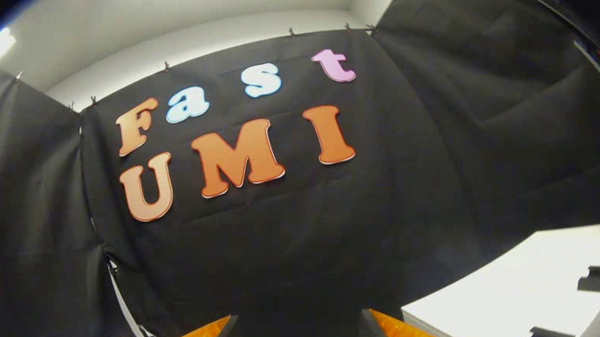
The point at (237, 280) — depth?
It's roughly 99.1 cm from the lens.
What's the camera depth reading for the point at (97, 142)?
The camera is 118.5 cm from the point at (97, 142).
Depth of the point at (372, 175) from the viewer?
Approximately 108.4 cm.
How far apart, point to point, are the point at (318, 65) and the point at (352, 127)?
roughly 45.9 cm
